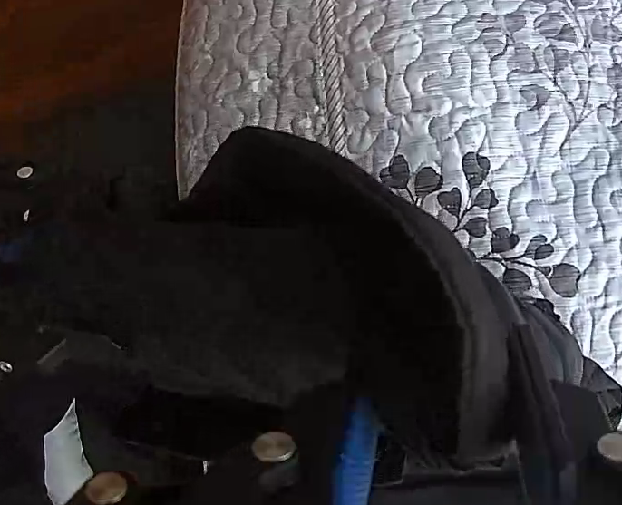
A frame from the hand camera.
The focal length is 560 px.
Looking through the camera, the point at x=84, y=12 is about 120 cm away.
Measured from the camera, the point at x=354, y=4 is 43 cm away.
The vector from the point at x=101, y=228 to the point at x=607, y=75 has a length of 38 cm.
